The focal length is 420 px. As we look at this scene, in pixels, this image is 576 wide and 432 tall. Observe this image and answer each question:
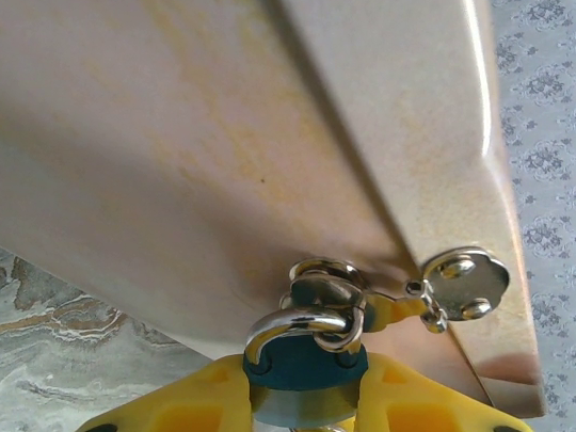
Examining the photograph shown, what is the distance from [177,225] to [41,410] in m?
0.10

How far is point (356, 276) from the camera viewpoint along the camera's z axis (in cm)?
7.1

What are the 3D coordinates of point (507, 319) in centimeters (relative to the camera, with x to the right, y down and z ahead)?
(4.1, 1.9, 7.7)

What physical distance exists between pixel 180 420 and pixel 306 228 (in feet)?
0.13

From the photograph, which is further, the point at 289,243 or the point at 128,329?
the point at 128,329

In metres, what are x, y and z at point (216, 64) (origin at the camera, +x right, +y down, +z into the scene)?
(-0.007, -0.016, 0.044)

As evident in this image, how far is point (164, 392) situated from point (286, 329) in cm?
2.5

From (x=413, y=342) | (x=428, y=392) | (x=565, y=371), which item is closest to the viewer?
(x=428, y=392)

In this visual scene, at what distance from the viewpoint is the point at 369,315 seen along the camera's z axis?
7.5 cm

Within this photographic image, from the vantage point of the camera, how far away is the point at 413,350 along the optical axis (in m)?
0.11

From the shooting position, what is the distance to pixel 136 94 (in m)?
0.05

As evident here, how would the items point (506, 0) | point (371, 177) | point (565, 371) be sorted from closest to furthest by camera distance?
1. point (371, 177)
2. point (565, 371)
3. point (506, 0)

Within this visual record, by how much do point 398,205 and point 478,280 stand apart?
0.067 ft

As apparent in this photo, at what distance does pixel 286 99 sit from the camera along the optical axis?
0.05 meters

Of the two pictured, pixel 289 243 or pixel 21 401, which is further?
pixel 21 401

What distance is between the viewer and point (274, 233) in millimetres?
66

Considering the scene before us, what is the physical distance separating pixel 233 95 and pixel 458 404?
6.1 centimetres

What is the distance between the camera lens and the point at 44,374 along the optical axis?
12.8 centimetres

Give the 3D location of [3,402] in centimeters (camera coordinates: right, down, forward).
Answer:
(-8.1, 5.3, 11.9)

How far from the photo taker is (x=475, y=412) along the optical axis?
6.6cm

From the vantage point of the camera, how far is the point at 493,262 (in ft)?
0.20

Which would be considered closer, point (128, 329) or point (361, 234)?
point (361, 234)

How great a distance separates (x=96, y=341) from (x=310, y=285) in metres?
0.10
